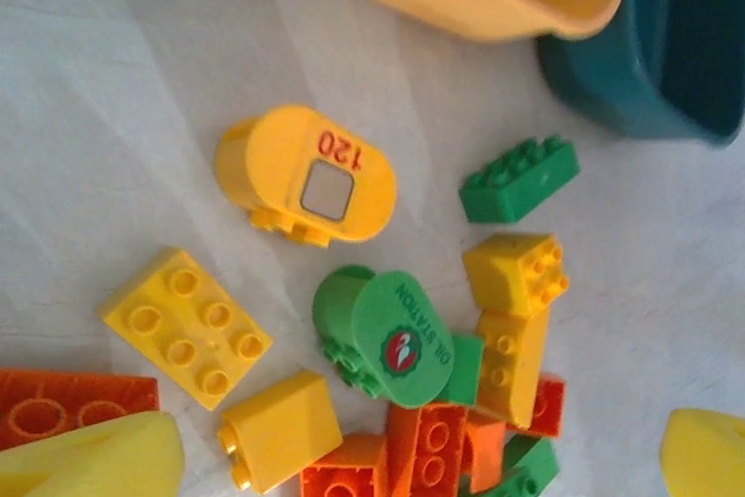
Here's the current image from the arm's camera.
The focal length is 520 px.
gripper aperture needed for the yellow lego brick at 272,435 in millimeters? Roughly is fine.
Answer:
about 42 mm
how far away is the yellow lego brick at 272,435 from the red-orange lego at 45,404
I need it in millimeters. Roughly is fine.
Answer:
about 76 mm
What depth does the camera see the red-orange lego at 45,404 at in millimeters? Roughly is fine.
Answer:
about 147 mm
